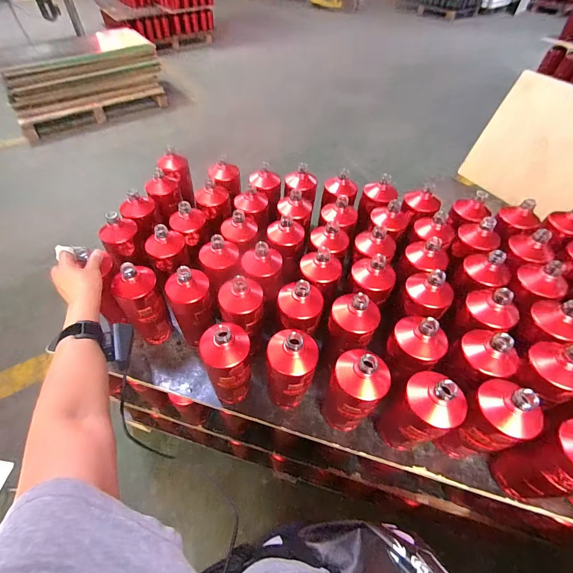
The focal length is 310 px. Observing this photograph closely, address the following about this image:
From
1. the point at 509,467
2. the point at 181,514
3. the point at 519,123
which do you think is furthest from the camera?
the point at 519,123

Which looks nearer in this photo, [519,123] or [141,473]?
[141,473]

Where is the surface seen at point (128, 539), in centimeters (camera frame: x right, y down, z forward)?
(-11.3, 18.0, 20.2)

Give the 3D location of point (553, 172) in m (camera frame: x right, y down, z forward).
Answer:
(1.383, -0.591, 1.767)

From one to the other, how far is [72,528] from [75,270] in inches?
16.48

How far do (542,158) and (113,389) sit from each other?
7.439 feet

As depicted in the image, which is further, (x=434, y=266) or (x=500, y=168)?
(x=500, y=168)

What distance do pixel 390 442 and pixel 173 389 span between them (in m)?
0.422

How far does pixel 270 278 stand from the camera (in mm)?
610

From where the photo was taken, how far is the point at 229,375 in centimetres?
47.6

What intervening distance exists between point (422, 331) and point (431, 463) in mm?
262

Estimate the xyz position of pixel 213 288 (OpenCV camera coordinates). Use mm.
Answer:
(-155, 5, 623)

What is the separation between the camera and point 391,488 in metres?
0.744

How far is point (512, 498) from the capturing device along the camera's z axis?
0.531 meters

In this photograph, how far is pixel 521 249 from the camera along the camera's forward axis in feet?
2.242

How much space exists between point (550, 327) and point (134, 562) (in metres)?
0.660

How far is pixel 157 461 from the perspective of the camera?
3.337ft

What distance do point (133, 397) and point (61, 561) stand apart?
731 millimetres

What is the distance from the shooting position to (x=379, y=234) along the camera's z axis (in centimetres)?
63.8

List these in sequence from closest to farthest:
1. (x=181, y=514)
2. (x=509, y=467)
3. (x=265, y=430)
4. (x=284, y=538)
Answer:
1. (x=284, y=538)
2. (x=509, y=467)
3. (x=265, y=430)
4. (x=181, y=514)

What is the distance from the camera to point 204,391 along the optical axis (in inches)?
24.10

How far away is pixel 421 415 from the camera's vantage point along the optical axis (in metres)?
0.446

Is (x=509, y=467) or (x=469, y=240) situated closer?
(x=509, y=467)
